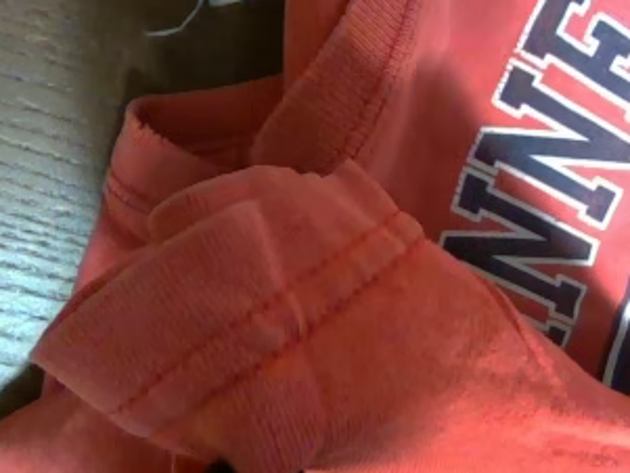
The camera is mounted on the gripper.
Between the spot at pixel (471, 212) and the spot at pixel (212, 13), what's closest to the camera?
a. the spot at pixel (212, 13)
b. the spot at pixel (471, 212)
a
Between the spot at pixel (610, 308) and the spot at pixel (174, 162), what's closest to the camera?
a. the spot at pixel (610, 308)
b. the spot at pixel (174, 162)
b
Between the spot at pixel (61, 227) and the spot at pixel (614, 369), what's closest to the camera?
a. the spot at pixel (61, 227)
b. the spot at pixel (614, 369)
a
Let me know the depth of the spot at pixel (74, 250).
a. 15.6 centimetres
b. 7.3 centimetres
a
